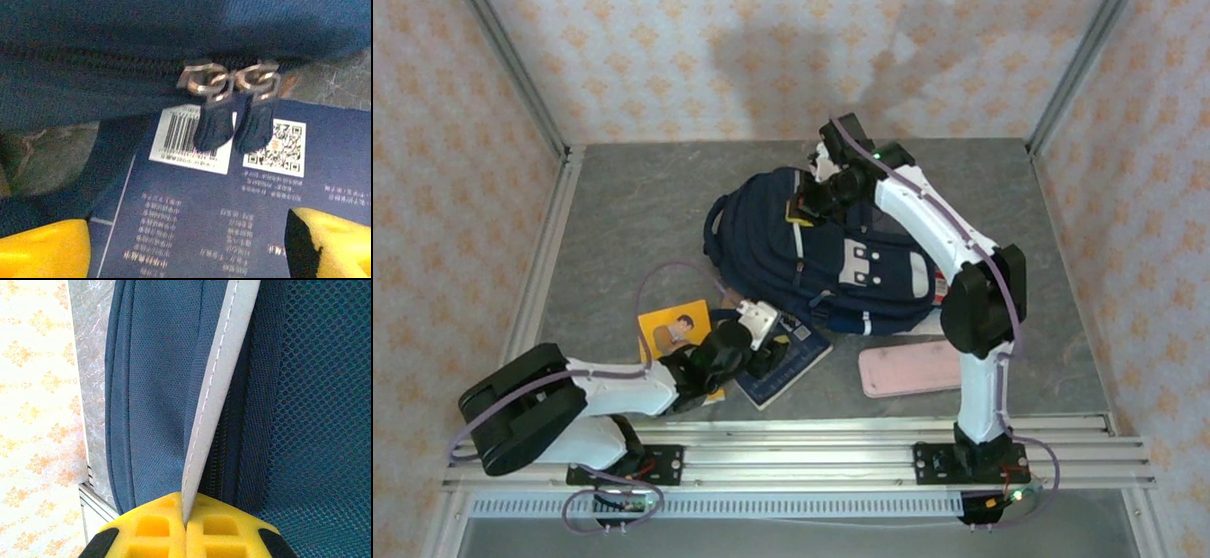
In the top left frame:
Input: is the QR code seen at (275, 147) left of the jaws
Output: no
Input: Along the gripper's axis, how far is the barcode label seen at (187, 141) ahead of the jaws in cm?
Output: 6 cm
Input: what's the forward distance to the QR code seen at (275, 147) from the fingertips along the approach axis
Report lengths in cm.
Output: 6 cm
